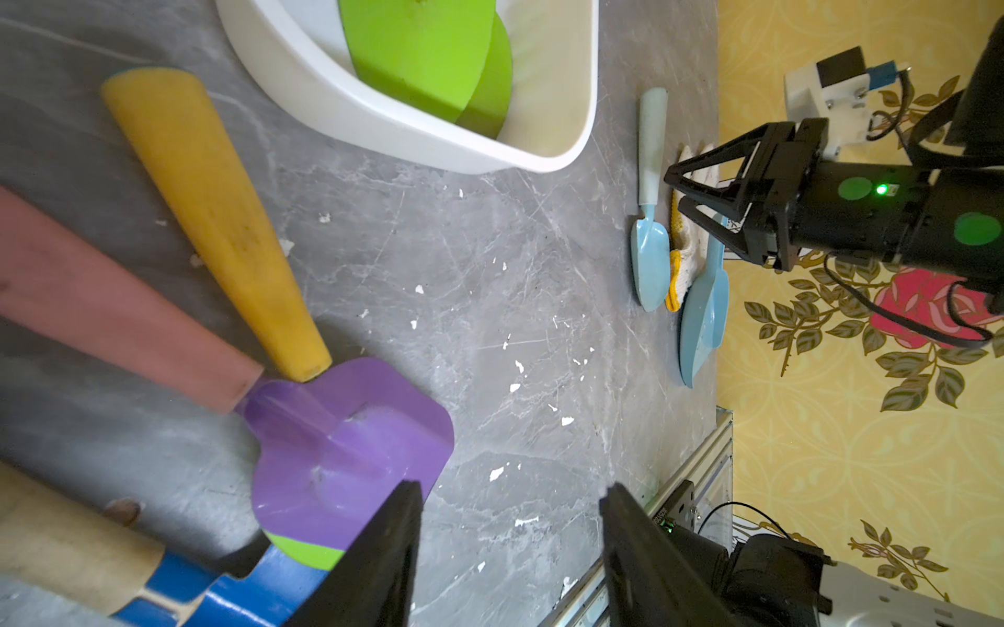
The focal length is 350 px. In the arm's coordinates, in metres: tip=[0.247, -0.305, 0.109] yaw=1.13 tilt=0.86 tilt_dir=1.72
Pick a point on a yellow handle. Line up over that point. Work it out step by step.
Yellow handle: pixel (158, 101)
Where the gripper would land: (384, 429)
Error right in the picture ≈ -0.065 m
Error up in the picture ≈ 0.107 m
Picture right, in the arm's axes = (cos(yaw), sin(yaw)) = (cos(1.13), sin(1.13)) = (0.427, 0.904)
Picture up, in the arm's axes = (-sin(yaw), cos(yaw)) = (-0.904, 0.427)
Move = error right × picture right + error up × picture up = -0.065 × (0.427, 0.904) + 0.107 × (-0.904, 0.427) = (-0.124, -0.013) m
New position = tip + move = (0.247, -0.305) + (-0.124, -0.013) = (0.123, -0.318) m
Distance to move = √((-0.124)² + (-0.013)²) = 0.125 m
Lined up before the move (within 0.02 m)? 0.125 ≥ 0.02, so no
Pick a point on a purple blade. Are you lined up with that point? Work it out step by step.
Purple blade: pixel (350, 432)
Where the gripper would land: (384, 429)
Error right in the picture ≈ -0.015 m
Error up in the picture ≈ 0.003 m
Picture right, in the arm's axes = (cos(yaw), sin(yaw)) = (cos(1.13), sin(1.13)) = (0.427, 0.904)
Picture up, in the arm's axes = (-sin(yaw), cos(yaw)) = (-0.904, 0.427)
Move = error right × picture right + error up × picture up = -0.015 × (0.427, 0.904) + 0.003 × (-0.904, 0.427) = (-0.009, -0.012) m
New position = tip + move = (0.247, -0.305) + (-0.009, -0.012) = (0.238, -0.317) m
Distance to move = √((-0.009)² + (-0.012)²) = 0.015 m
Lined up (within 0.02 m)? 0.015 < 0.02, so yes
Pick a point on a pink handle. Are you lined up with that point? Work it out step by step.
Pink handle: pixel (200, 367)
Where the gripper would land: (384, 429)
Error right in the picture ≈ -0.058 m
Error up in the picture ≈ 0.034 m
Picture right, in the arm's axes = (cos(yaw), sin(yaw)) = (cos(1.13), sin(1.13)) = (0.427, 0.904)
Picture up, in the arm's axes = (-sin(yaw), cos(yaw)) = (-0.904, 0.427)
Move = error right × picture right + error up × picture up = -0.058 × (0.427, 0.904) + 0.034 × (-0.904, 0.427) = (-0.056, -0.038) m
New position = tip + move = (0.247, -0.305) + (-0.056, -0.038) = (0.191, -0.343) m
Distance to move = √((-0.056)² + (-0.038)²) = 0.068 m
Lined up (within 0.02 m)? 0.068 ≥ 0.02, so no
